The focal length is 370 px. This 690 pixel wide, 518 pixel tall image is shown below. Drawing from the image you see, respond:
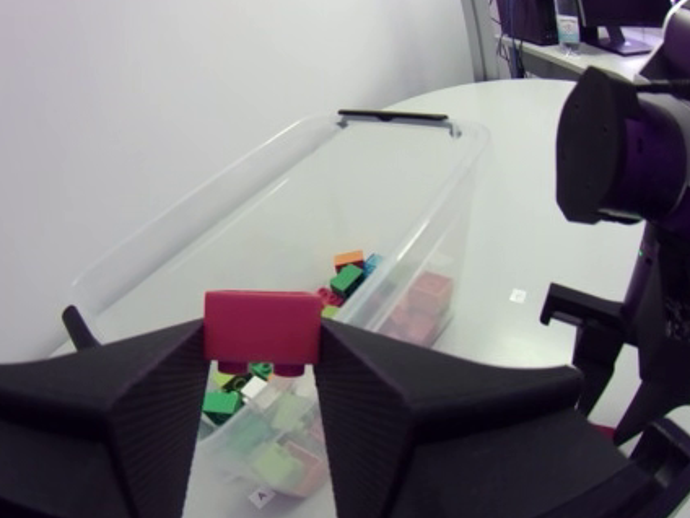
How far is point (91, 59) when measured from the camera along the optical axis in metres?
0.345

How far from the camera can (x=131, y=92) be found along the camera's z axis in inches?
16.04

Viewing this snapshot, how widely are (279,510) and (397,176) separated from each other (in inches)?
11.51

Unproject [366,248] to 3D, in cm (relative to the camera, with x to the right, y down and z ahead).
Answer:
(2.4, -1.1, 39.9)

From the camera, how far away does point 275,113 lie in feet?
2.062

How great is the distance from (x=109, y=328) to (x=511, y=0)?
1.446 metres

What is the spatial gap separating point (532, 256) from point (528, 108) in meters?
0.455

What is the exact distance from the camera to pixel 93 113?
37.5 cm

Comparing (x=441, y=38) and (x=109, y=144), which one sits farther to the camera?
(x=441, y=38)

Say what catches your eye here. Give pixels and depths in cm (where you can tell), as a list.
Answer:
- red brick (262, 328): 10.0 cm
- part-filled container (438, 191)

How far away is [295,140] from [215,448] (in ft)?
0.924

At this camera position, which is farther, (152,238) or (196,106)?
(196,106)

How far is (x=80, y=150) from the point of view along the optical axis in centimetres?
37.7

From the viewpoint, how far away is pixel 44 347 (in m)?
0.396

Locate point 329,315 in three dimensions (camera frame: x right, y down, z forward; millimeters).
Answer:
(-13, 51, 335)

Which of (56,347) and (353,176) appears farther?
(56,347)

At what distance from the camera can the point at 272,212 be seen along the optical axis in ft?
1.060

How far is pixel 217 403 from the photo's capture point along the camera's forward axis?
10.98 inches
